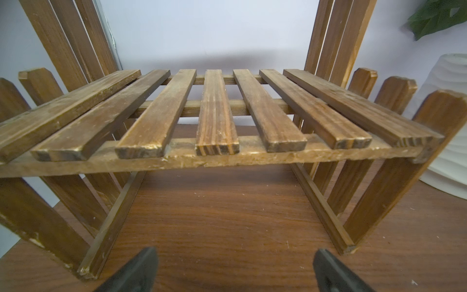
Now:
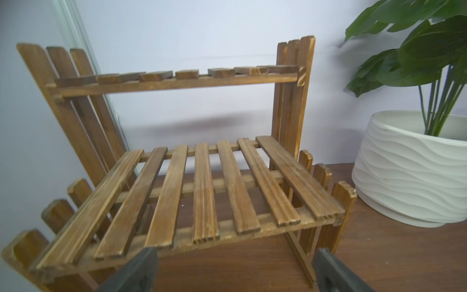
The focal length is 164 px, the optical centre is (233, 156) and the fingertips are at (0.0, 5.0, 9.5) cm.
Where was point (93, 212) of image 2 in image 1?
[55, 109]
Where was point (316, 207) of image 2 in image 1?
[393, 128]
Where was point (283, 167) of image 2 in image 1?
[328, 92]
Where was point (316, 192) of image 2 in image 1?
[387, 114]
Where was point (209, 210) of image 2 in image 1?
[223, 118]
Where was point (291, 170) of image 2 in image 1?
[340, 94]
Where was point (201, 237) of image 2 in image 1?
[209, 144]
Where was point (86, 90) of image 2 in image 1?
out of view
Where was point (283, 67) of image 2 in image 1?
out of view
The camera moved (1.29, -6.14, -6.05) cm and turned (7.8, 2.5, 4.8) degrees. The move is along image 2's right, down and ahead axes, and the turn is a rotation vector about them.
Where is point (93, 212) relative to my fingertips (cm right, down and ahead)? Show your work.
Match in image 1: (55, 109)
Lens distortion: small, but non-square pixels can throw off triangulation
Depth by eye ≈ 17.5 cm
Right of the camera ≈ -15.0 cm
Down from the camera ≈ 5.5 cm
Offset = (right, down, depth) - fingertips = (-15.0, 5.5, 17.5) - (0.0, 5.0, 9.5) = (-15.0, 0.5, 8.0) cm
If I closed now, would that point be between the fingertips? no
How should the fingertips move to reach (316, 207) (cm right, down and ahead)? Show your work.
Match in image 1: (393, 128)
Lens distortion: small
Corrected for the turn = (393, 128) rotated by (-7.8, -2.5, -4.8) degrees = (375, 139)
Shift in y = 139 - 207 = -68 px
Pixels from centre = 139 - 156 = -17 px
Depth = (focal length × move down - pixels from centre × move ahead) / shift = (164 × (-6.14) - (-17) × (-6.05)) / (-68) = (-1006.96 - 102.85) / (-68) = -1109.81 / (-68) = 16.3 cm
Right of the camera ≈ 8.2 cm
Down from the camera ≈ 4.8 cm
Offset = (right, down, depth) - fingertips = (8.2, 4.8, 16.3) - (0.0, 5.0, 9.5) = (8.2, -0.2, 6.8) cm
If I closed now, would that point be between the fingertips? no
